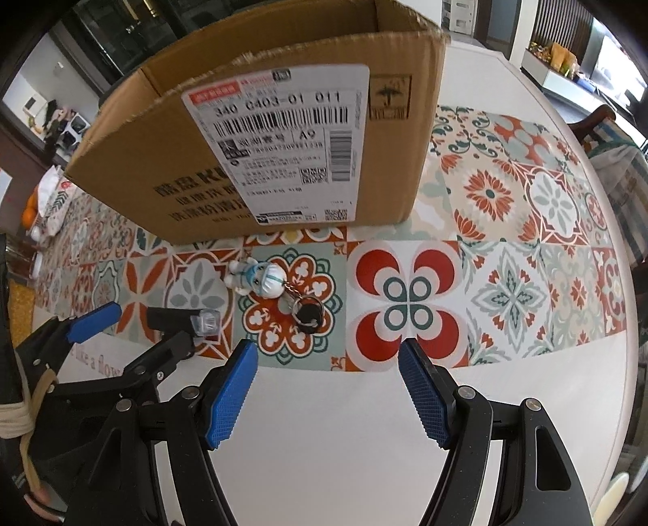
### Measure how far the spot at pixel column 145, row 193 and the spot at pixel column 529, row 313 are from each other. [centimetres] Return JSON.
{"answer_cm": 30.9}

### Measure how far the spot at pixel column 444, row 152 and the spot at pixel column 426, row 447 are from each other. [centimetres] Return JSON.
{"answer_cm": 26.7}

### Measure how far the spot at pixel column 261, row 476 and the spot at pixel column 492, row 231 are from each other. [centimetres] Return JSON.
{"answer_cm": 28.8}

### What's the range from the camera to the spot at pixel column 444, row 152? [centimetres] Return JSON.
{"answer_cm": 21.0}

### how about the spot at pixel column 426, row 447, is it farther than 23 cm from the camera
Return JSON.
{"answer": false}

### the spot at pixel column 227, row 218 vs the spot at pixel column 145, row 193, which is further away
Return JSON.
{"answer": "spot at pixel column 227, row 218"}

### Compared with the spot at pixel column 261, row 476, is the spot at pixel column 492, row 231 farther from the camera? Return JSON.
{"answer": true}

